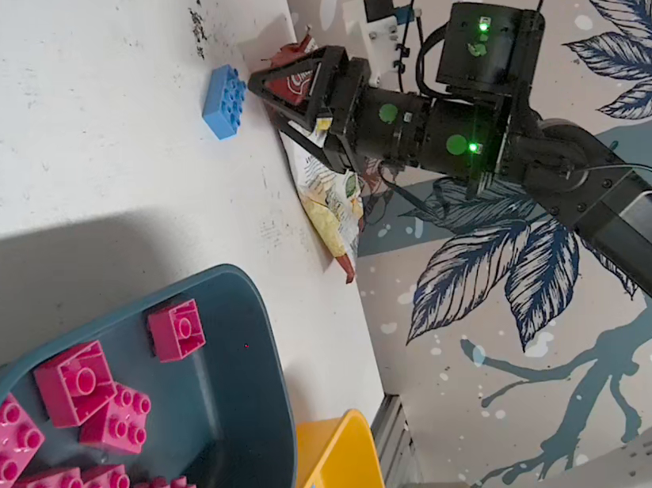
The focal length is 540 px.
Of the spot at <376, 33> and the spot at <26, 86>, the spot at <376, 33> is higher.
